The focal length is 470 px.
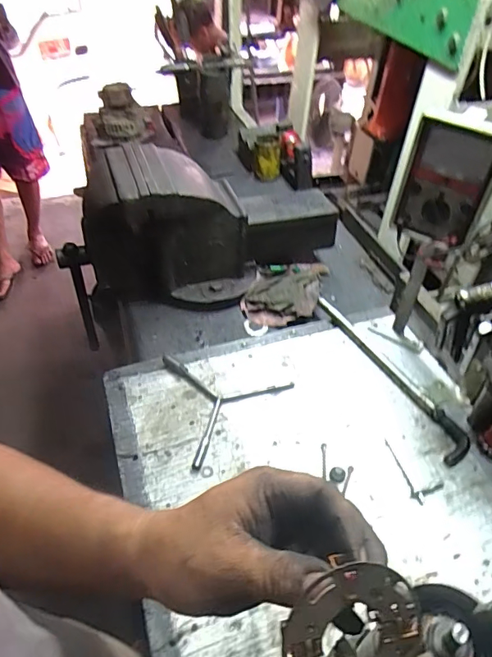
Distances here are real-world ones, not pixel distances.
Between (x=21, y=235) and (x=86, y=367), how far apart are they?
97.6 centimetres

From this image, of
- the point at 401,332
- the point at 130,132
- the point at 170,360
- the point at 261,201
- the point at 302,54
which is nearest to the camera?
the point at 170,360

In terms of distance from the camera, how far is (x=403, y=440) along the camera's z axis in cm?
74.7

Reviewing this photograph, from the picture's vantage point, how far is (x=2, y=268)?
2.093m

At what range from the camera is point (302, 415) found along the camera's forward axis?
774mm

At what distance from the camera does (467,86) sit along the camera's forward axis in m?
0.985

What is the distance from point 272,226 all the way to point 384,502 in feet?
1.859

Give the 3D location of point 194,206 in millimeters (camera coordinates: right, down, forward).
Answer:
(-89, -212, 829)

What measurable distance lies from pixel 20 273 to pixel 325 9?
165.3 centimetres

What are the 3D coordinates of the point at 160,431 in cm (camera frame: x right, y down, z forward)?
(-13.4, 16.0, 74.0)

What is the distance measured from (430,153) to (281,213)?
37.2 cm

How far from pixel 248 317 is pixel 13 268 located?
1.571 m

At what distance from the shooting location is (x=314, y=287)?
96.8 cm

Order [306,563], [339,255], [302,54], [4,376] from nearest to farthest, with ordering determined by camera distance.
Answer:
1. [306,563]
2. [339,255]
3. [302,54]
4. [4,376]

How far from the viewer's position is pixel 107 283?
0.950 m

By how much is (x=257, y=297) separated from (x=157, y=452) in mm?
402

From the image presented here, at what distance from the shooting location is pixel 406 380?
82.2 centimetres

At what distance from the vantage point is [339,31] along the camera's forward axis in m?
1.518

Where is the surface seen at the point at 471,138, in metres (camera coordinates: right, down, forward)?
(0.302, -0.254, 0.635)

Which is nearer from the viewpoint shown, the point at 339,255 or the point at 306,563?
the point at 306,563

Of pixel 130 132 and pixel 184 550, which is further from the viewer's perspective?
pixel 130 132

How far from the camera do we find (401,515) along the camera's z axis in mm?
658
